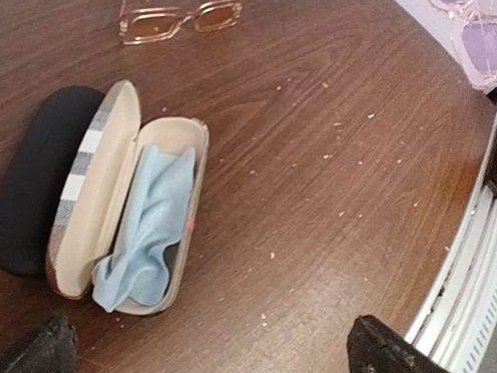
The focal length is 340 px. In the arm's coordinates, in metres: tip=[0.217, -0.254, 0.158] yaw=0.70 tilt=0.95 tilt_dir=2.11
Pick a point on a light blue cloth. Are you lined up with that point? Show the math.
Light blue cloth: at (134, 274)
Spot straight below the gripper: (166, 335)
Offset right in the picture ≈ -0.025 m
Offset up in the picture ≈ 0.040 m
Picture right, in the arm's axes = (cos(yaw), sin(yaw)) = (cos(0.70), sin(0.70)) = (0.765, 0.644)
Picture up, in the arm's axes = (-sin(yaw), cos(yaw)) = (-0.644, 0.765)
Move = offset right · picture right + offset up · picture up = -0.025 · (0.765, 0.644) + 0.040 · (-0.644, 0.765) = (-0.045, 0.015) m
Target = tip + move = (0.217, -0.254) + (-0.045, 0.015) = (0.172, -0.239) m
Length of the move = √((-0.045)² + 0.015²) = 0.047 m
Lined up (within 0.02 m)? 0.047 ≥ 0.02, so no
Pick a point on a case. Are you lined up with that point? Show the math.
Case: at (96, 187)
Spot straight below the gripper: (166, 335)
Offset right in the picture ≈ -0.055 m
Offset up in the picture ≈ 0.088 m
Picture right, in the arm's axes = (cos(yaw), sin(yaw)) = (cos(0.70), sin(0.70)) = (0.765, 0.644)
Picture up, in the arm's axes = (-sin(yaw), cos(yaw)) = (-0.644, 0.765)
Move = offset right · picture right + offset up · picture up = -0.055 · (0.765, 0.644) + 0.088 · (-0.644, 0.765) = (-0.099, 0.032) m
Target = tip + move = (0.217, -0.254) + (-0.099, 0.032) = (0.118, -0.222) m
Length of the move = √((-0.099)² + 0.032²) = 0.104 m
Lined up (within 0.02 m)? 0.104 ≥ 0.02, so no
